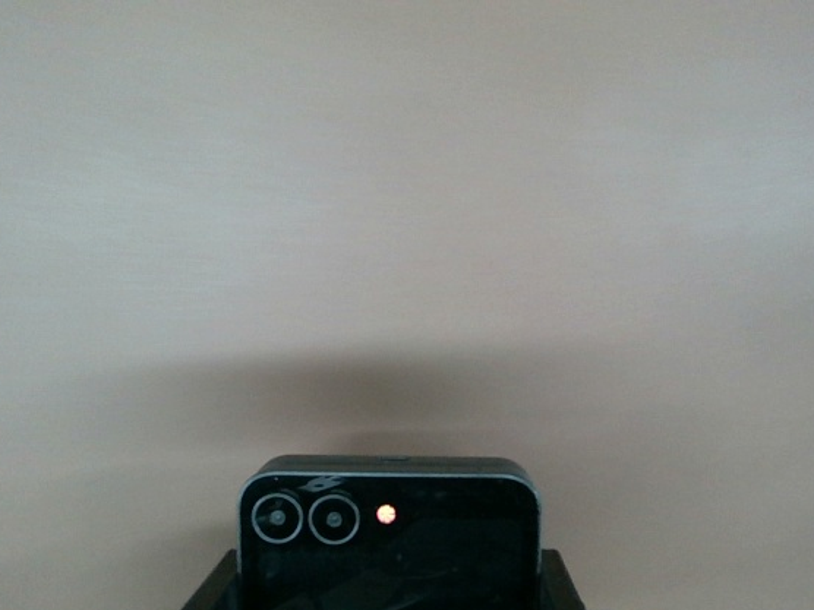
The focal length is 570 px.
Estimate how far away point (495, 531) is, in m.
0.131
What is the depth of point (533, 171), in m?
0.218
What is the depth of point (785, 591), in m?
0.254
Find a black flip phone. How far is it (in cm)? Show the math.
Location: (388, 566)
Opposite edges: (242, 579), (538, 579)
Apparent size = 538 - 242 = 296 px
Actual size ~ 6.8 cm
Distance = focal length * actual size / apparent size = 570 * 6.8 / 296 = 13.1 cm
